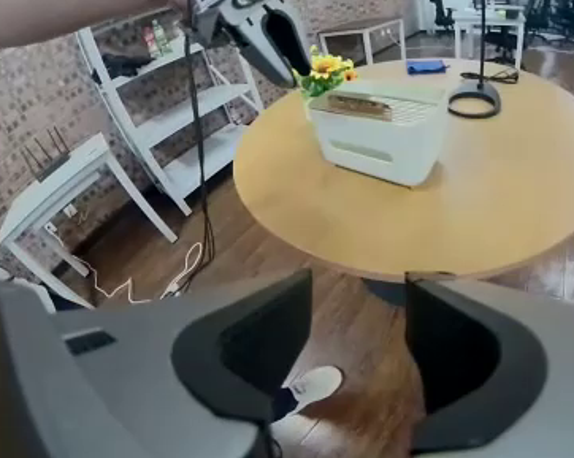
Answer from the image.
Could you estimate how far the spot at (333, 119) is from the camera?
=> It's about 310 mm away.
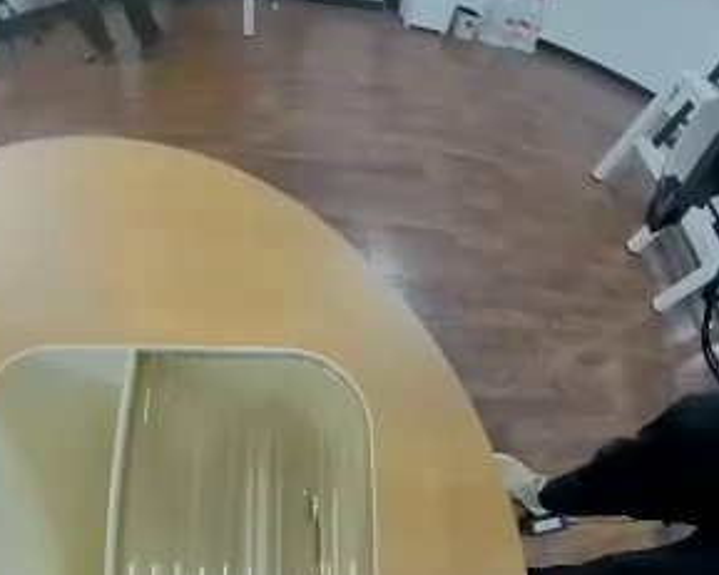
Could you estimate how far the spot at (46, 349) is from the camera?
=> It's about 230 mm away.
